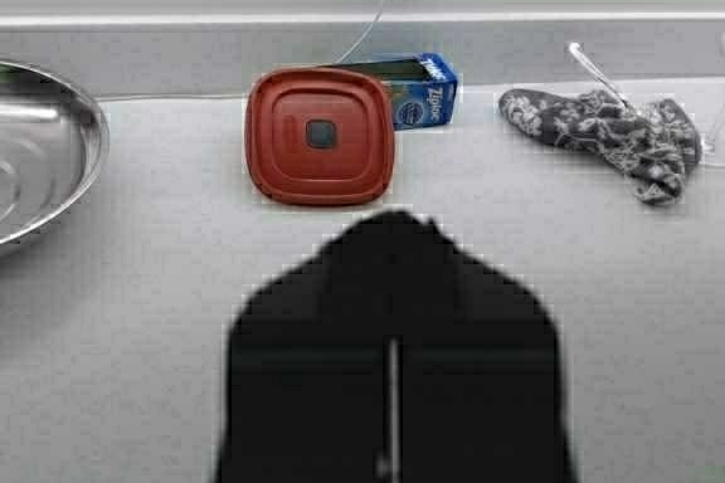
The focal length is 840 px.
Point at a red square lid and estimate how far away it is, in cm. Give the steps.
Position in the image: (320, 132)
Edge pixels: (246, 136), (393, 136)
Size in the image = 393 - 246 = 147 px
Physical size ~ 13.7 cm
Depth = focal length * physical size / size in the image = 840 * 13.7 / 147 = 78.3 cm
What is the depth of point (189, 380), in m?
0.596
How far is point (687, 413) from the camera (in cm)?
64.3
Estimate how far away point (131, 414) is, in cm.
56.8
